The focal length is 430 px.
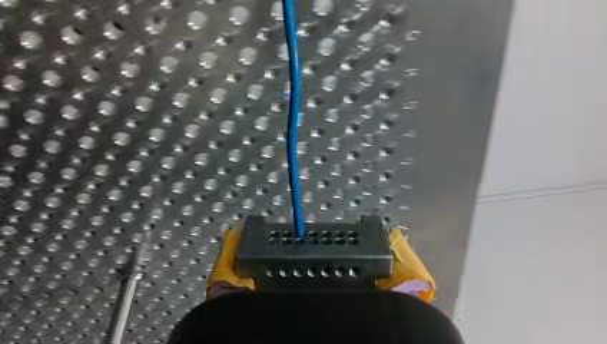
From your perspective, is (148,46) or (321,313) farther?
(148,46)

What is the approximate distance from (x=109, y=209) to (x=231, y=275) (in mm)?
197

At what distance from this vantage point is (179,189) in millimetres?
271

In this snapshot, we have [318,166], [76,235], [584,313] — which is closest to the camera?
[318,166]

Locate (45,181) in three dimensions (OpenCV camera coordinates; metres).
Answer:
(-0.156, -0.002, 0.260)

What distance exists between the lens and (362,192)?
0.914 ft

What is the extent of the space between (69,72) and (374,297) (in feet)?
0.662

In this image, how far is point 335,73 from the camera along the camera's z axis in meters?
0.224

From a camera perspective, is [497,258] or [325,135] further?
[497,258]

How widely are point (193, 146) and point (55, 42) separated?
83mm

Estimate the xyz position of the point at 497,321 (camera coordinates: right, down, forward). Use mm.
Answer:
(415, 297, 935)

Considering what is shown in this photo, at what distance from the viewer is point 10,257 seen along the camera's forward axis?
0.302 m

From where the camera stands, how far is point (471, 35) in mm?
215

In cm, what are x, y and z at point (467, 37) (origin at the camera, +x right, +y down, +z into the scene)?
(8.1, -7.3, 21.6)

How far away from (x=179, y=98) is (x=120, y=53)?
0.112ft

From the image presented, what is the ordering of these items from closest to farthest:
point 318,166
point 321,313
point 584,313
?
1. point 321,313
2. point 318,166
3. point 584,313

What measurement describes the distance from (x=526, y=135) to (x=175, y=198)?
814 mm

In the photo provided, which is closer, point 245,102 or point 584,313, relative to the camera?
point 245,102

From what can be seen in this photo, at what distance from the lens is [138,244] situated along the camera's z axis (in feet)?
0.982

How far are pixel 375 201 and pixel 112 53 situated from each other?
175mm

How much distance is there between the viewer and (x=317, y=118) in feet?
0.790

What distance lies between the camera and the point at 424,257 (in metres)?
0.325

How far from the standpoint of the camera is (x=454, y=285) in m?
0.350
